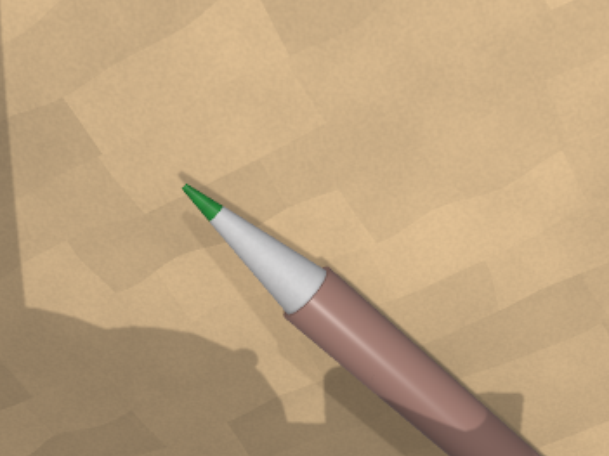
Find the depth of the marker at pixel (406, 378). 15.8 cm
Estimate the distance between the camera and point (479, 377). 17.0 cm
Check if point (392, 118) is closer to camera than point (240, 370). yes
